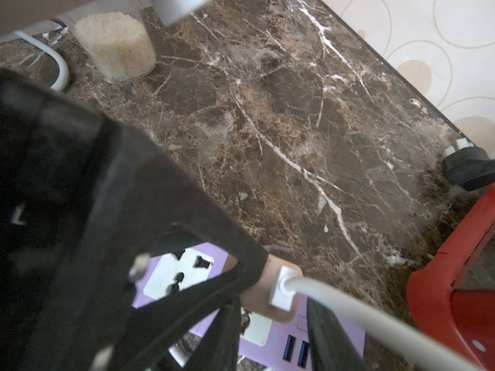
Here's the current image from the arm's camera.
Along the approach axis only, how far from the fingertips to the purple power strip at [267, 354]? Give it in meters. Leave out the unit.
0.008
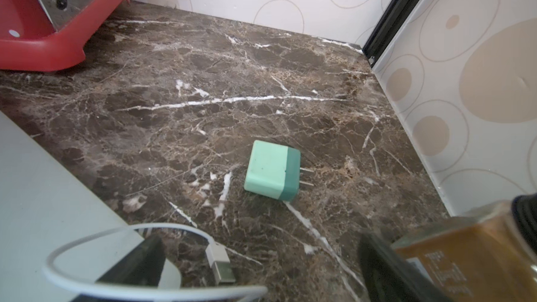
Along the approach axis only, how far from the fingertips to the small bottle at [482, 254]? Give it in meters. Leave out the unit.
0.010
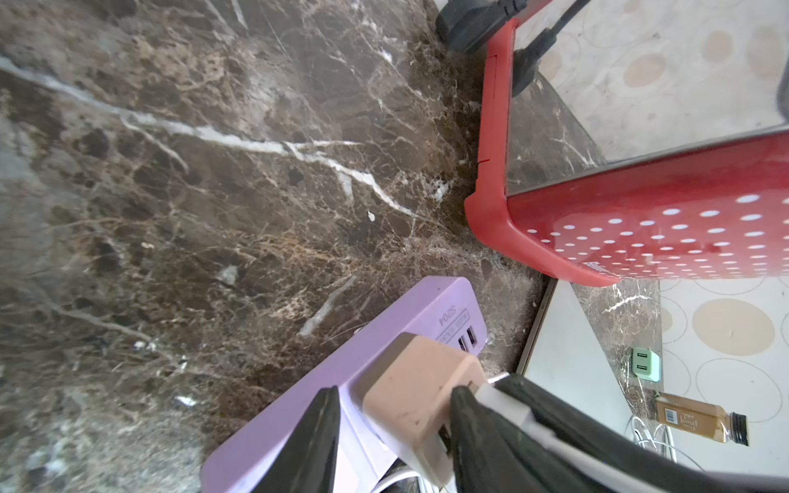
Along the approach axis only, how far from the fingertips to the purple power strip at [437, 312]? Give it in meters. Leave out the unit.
0.063
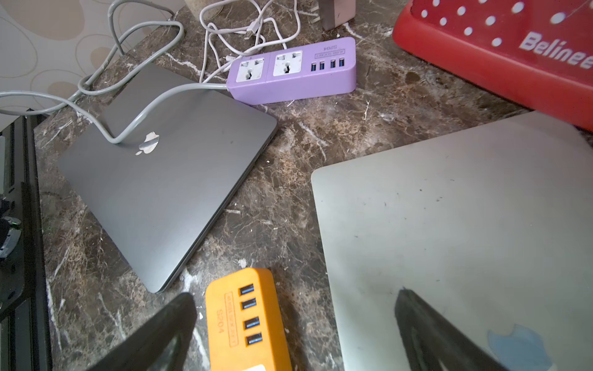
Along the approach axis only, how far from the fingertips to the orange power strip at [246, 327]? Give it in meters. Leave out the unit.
0.031
